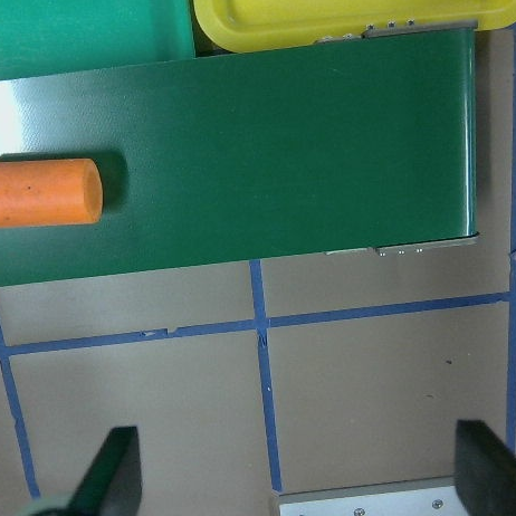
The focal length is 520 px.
Would the hand remain short of the printed orange cylinder following a 40cm forward move along its axis? Answer yes or no.
Answer:
no
In 3D, how far are the fingertips from the yellow tray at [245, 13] in centimetres? Answer in a sentence.
Answer:
Distance from the claw tips to the yellow tray is estimated at 35.7cm.
Measure the sideways offset of the printed orange cylinder from the jaws. Report lengths in centimetres. Answer in a sentence.
Answer:
Laterally, the printed orange cylinder lies away from the gripper tips by 16.8cm to the left.
What vertical offset, in the gripper frame, lies between the printed orange cylinder and the gripper's approach axis in centimetres? Answer in a sentence.
Answer:
Viewed through the wrist-mounted camera, the printed orange cylinder is displaced vertically from the gripper's boresight by 7.3cm up.
